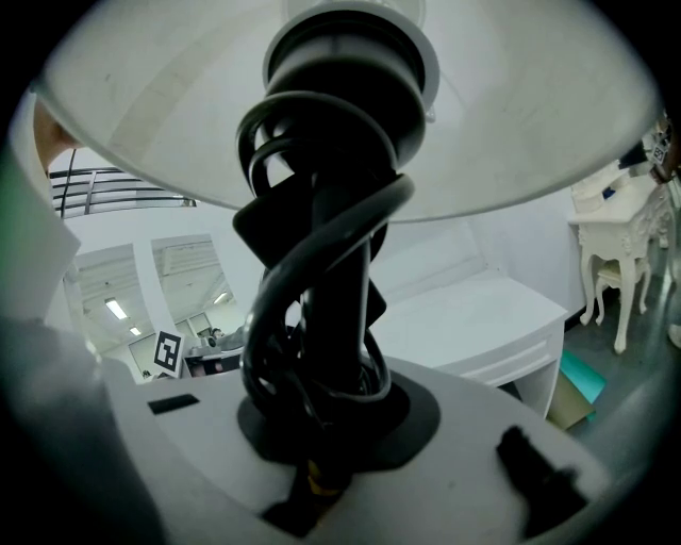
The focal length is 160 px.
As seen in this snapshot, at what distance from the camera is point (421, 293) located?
0.916 meters

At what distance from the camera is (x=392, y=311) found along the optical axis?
90.6cm

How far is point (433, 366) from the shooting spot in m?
0.380

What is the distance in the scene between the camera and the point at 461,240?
777mm

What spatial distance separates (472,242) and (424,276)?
1.134 ft

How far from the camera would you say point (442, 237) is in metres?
0.818

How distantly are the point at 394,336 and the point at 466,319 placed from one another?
0.978 ft

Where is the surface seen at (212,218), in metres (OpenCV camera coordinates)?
(-1.688, -0.683, 1.708)

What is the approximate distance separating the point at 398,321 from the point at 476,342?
40.5cm

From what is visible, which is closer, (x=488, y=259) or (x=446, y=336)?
(x=446, y=336)

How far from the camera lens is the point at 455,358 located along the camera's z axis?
0.362 meters

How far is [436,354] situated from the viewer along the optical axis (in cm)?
41.7

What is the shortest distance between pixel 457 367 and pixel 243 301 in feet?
6.618

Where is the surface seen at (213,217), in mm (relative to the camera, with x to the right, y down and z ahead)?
(-1650, -687, 1687)

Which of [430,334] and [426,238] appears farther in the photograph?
[426,238]

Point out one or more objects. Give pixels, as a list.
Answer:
- black cable [319, 248]

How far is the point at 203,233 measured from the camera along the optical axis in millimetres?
1887

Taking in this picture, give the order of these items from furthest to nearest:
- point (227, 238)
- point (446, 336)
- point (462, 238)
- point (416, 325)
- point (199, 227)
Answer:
point (199, 227) → point (227, 238) → point (462, 238) → point (416, 325) → point (446, 336)
